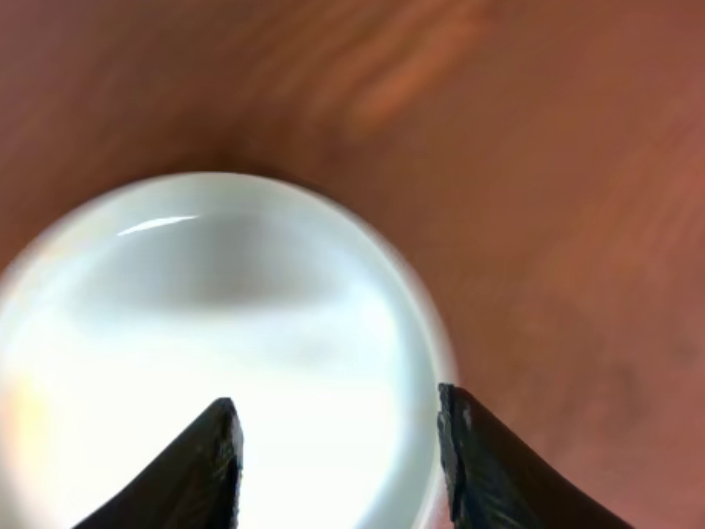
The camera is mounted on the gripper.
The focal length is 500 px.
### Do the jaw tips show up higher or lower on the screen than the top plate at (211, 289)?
lower

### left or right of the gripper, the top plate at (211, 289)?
left

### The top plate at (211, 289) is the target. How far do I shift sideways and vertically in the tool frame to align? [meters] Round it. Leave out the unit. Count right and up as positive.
-0.05, -0.04

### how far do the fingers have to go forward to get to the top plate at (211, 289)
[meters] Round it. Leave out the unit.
0.12

